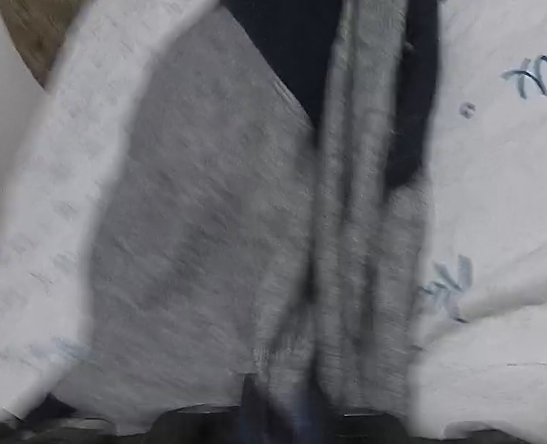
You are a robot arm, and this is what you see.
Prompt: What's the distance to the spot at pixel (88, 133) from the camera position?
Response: 54.1 centimetres

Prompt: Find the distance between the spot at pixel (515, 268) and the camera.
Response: 13.2 centimetres

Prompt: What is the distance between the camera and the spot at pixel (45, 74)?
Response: 100.7 centimetres

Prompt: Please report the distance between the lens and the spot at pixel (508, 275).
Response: 13.2 centimetres

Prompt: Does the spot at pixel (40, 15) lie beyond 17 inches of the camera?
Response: Yes

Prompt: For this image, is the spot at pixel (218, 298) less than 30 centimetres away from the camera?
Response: Yes

